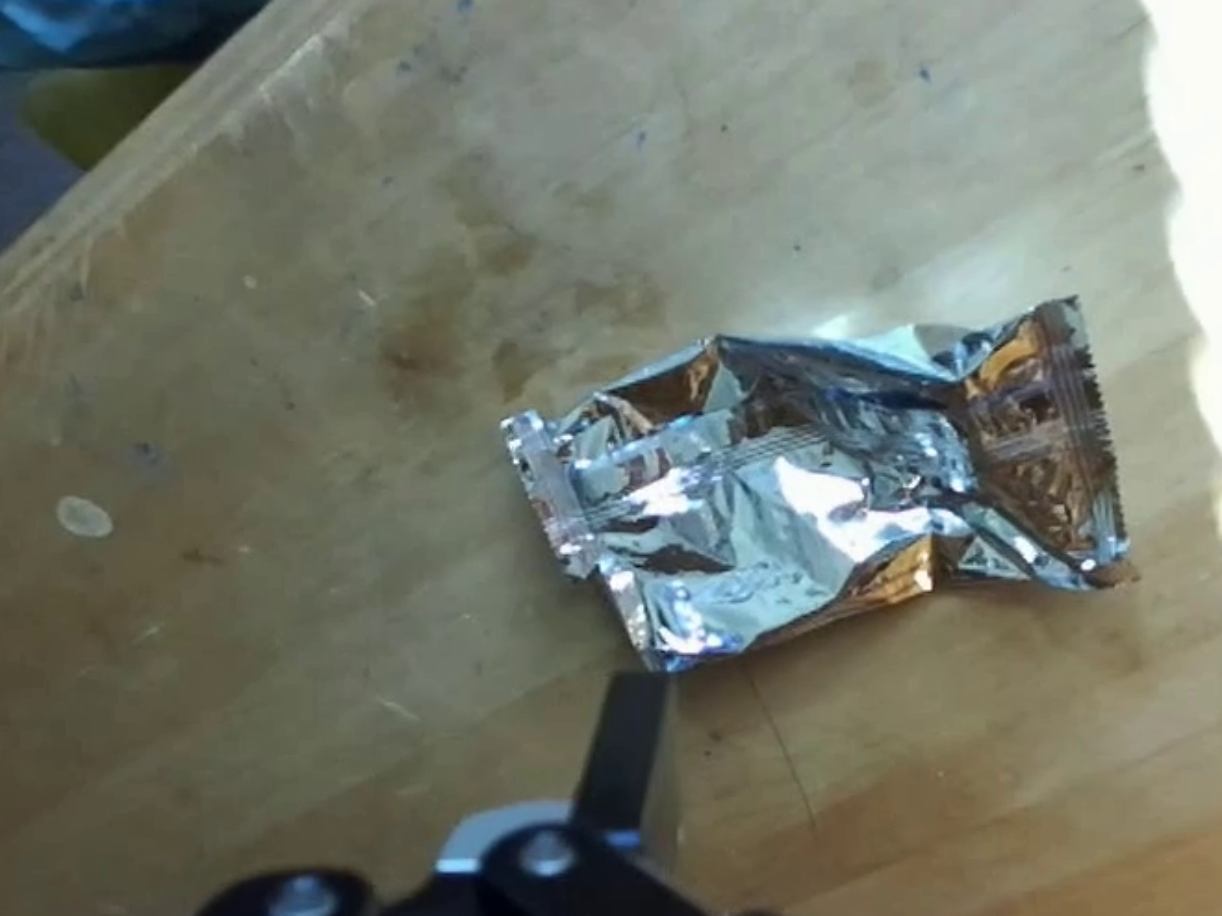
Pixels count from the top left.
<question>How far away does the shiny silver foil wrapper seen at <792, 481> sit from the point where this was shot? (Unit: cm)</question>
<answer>37.9 cm</answer>
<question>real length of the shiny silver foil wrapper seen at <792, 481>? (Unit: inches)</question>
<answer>6.1 in</answer>
